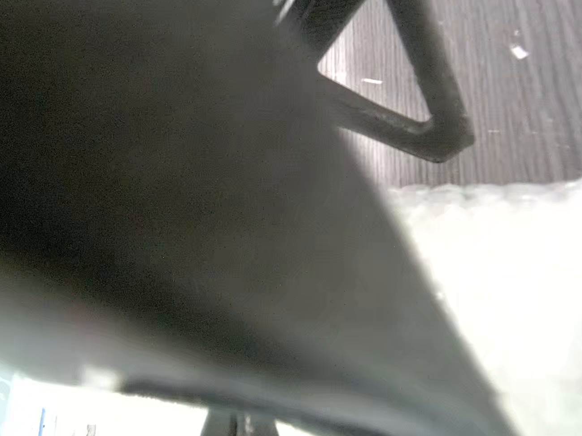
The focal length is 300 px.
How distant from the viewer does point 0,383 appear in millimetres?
283

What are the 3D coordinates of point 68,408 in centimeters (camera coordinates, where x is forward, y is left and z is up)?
(23.4, 18.8, -15.1)

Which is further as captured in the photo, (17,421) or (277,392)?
(17,421)

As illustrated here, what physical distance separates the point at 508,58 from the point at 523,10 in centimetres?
2.0

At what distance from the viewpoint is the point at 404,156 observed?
151 mm

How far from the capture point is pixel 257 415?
0.07 m

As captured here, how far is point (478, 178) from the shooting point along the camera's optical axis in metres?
0.14

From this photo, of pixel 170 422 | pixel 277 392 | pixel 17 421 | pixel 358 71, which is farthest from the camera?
pixel 17 421

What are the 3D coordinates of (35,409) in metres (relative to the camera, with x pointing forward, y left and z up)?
(0.253, 0.238, -0.168)

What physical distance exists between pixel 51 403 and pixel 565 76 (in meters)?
0.40

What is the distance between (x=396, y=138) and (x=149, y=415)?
21.8 cm

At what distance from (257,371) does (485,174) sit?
4.84 inches

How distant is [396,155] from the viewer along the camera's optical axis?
15.3 cm

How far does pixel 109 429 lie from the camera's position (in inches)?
8.31

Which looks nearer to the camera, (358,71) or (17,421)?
(358,71)

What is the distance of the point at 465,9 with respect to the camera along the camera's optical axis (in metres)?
0.15

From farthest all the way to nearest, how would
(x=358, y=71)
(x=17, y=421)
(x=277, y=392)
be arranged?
(x=17, y=421) > (x=358, y=71) > (x=277, y=392)

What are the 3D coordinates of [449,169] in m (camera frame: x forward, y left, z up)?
(0.144, -0.068, 0.020)

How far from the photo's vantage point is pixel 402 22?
0.08 metres

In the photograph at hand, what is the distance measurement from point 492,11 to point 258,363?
0.17 m

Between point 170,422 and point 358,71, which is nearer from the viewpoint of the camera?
point 358,71

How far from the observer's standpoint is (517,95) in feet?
0.46

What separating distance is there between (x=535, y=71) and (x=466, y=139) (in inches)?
2.13
